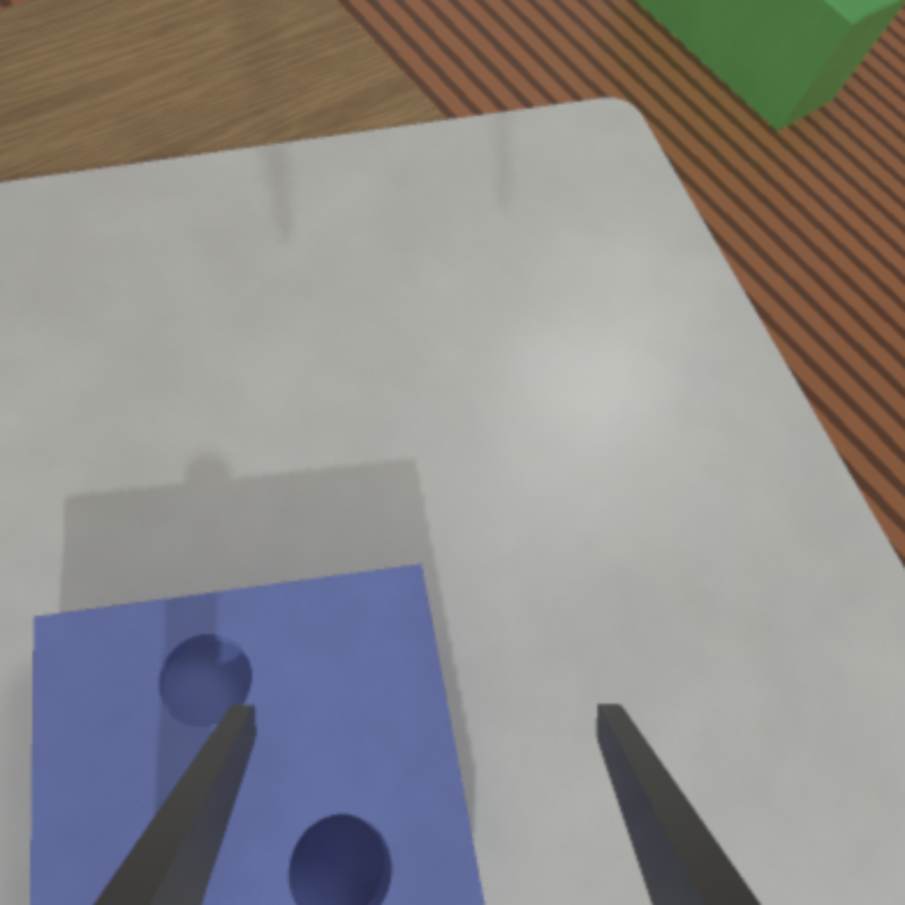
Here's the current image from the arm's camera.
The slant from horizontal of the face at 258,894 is 0°.
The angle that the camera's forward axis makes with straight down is 27°.
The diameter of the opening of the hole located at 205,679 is 1.0in.
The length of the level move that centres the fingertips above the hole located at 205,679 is 2.2in.
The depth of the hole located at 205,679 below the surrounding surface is 0.4in.
